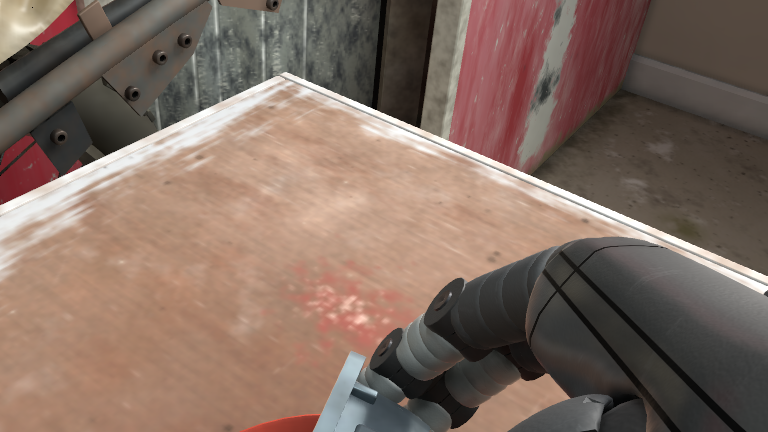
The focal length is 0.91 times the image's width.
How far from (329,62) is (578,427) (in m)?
1.369

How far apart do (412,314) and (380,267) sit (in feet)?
0.092

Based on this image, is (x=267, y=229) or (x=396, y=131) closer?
(x=267, y=229)

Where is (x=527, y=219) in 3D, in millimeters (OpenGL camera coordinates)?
(65, -2, -319)

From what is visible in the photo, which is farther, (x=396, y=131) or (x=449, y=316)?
(x=396, y=131)

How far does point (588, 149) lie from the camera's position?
1.608m

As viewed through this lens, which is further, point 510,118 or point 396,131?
point 510,118

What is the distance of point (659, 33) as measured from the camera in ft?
5.806

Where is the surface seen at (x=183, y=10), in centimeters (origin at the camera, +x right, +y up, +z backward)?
(-16.8, 17.2, -58.8)

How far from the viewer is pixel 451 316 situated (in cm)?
14.5

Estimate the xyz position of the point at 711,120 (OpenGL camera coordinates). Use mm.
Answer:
(829, 242, -1779)

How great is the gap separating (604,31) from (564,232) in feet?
4.337

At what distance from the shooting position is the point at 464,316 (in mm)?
141

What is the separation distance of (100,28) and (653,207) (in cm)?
118.8

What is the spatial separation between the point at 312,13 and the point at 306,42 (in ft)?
0.192

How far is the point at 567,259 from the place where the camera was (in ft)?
0.362

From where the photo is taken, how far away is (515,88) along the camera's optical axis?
1195 mm

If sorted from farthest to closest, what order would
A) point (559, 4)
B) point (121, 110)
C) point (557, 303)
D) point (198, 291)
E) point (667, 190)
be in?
point (667, 190), point (559, 4), point (121, 110), point (198, 291), point (557, 303)

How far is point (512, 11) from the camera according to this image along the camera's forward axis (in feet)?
3.433

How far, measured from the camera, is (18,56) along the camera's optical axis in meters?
0.672

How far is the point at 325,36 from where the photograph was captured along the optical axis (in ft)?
4.467

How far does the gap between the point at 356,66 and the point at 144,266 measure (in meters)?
1.193

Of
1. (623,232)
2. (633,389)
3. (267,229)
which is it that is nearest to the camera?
(633,389)
